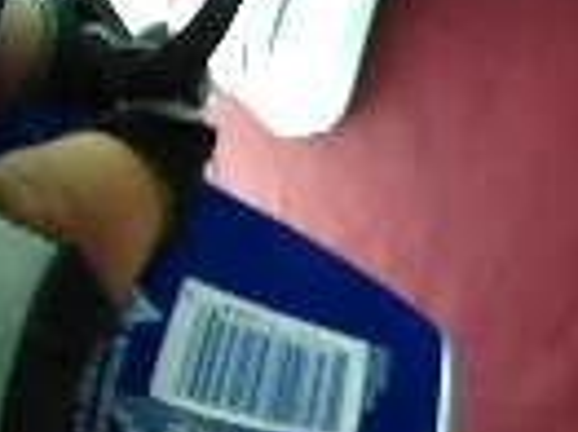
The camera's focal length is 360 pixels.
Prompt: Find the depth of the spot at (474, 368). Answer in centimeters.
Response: 19.0 centimeters

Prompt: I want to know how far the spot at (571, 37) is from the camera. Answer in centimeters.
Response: 7.3 centimeters

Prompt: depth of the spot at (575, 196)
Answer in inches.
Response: 3.7 inches

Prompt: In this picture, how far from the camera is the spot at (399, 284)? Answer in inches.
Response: 8.5 inches

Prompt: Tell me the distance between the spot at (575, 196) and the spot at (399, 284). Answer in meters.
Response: 0.133 meters

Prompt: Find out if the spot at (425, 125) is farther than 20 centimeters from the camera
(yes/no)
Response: No

